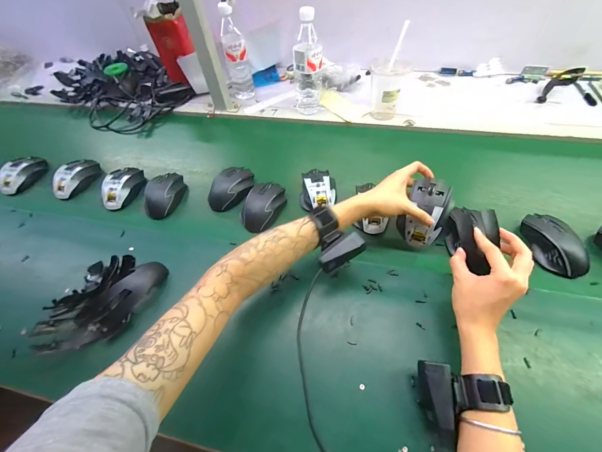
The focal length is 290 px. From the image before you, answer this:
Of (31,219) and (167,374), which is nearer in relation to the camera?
(167,374)

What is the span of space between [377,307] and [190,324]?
276mm

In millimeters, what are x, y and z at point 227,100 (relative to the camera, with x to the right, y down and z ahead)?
(-202, -345, 786)

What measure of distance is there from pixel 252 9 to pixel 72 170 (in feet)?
2.096

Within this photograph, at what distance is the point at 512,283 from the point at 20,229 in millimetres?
870

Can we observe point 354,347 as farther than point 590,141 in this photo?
No

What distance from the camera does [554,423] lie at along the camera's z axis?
1.145 ft

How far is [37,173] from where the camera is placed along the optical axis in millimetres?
710

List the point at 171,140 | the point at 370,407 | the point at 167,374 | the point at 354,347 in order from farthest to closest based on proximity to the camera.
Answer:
the point at 171,140 → the point at 354,347 → the point at 370,407 → the point at 167,374

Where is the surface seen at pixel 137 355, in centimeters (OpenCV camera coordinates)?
(-14.4, 11.4, 25.1)

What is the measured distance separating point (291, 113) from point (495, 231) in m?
0.582

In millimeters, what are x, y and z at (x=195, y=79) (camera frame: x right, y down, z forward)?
(-299, -413, 805)

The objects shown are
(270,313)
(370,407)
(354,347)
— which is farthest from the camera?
(270,313)

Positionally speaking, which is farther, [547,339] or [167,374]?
[547,339]

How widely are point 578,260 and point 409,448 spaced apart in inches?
15.08

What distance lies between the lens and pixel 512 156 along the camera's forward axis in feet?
2.510

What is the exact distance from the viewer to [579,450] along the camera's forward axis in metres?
0.333

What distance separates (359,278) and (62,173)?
0.688m

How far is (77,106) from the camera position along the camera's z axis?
35.16 inches

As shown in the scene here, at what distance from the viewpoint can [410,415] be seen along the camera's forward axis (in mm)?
358

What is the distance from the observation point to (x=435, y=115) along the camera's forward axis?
0.736 meters

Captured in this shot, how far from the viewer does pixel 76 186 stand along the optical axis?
2.150ft

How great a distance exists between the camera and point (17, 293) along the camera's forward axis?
1.726 ft
